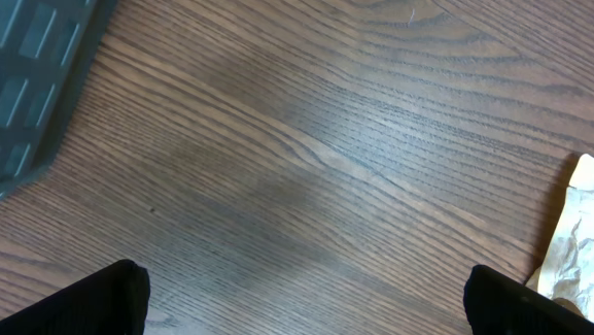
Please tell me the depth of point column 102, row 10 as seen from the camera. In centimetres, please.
21.0 centimeters

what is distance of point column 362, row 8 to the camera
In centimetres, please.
23.2 centimeters

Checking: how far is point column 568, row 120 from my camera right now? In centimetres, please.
24.2 centimeters

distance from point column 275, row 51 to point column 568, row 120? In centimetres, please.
22.2 centimeters

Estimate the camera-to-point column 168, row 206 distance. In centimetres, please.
24.0 centimeters

